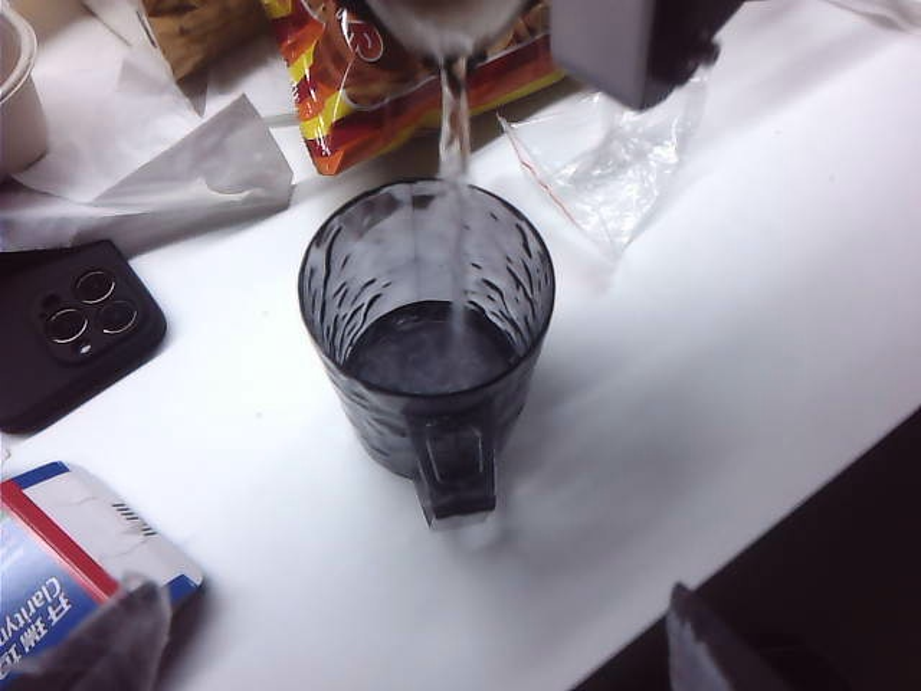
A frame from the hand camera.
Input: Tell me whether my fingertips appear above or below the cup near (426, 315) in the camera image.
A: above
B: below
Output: B
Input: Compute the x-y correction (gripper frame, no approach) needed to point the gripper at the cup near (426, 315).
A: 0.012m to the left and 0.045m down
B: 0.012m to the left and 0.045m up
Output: A
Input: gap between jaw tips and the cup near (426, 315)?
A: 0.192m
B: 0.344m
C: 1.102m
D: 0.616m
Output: A
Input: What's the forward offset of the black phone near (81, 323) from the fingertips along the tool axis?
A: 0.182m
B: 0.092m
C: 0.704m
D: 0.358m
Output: A
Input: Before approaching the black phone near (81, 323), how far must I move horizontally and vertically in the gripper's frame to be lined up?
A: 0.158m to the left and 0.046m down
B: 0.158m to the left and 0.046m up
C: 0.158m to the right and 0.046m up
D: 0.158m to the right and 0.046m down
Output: A
